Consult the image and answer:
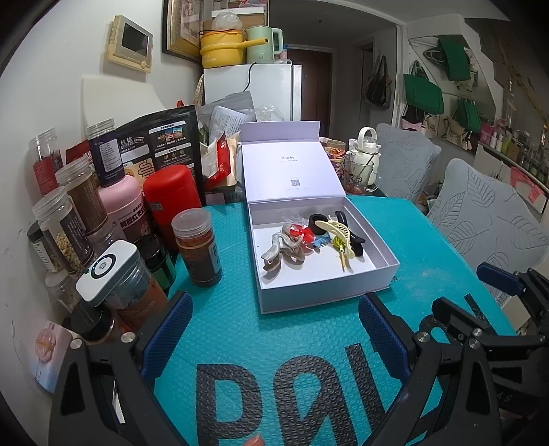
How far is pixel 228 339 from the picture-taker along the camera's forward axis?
0.844ft

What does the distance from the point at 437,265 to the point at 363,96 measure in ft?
9.955

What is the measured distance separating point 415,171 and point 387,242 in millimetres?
501

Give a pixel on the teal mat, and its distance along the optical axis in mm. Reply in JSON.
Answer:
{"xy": [240, 329], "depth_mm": 271}

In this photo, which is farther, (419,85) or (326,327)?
(419,85)

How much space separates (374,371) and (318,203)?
1.144 ft

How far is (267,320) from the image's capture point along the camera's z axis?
28.3 cm

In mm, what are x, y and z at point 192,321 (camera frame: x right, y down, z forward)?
(-120, 133, 276)

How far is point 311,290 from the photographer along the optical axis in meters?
0.277

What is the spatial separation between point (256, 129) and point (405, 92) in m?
1.803

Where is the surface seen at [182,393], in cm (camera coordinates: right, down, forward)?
(-11.3, 20.0, 18.7)

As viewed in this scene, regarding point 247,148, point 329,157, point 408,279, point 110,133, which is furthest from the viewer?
point 329,157

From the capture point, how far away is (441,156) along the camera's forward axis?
1619 mm

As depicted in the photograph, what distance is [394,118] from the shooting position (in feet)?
5.043

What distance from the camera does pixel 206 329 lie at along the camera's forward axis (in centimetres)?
26.8

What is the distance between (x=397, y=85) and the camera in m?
1.337

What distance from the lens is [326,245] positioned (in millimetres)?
406
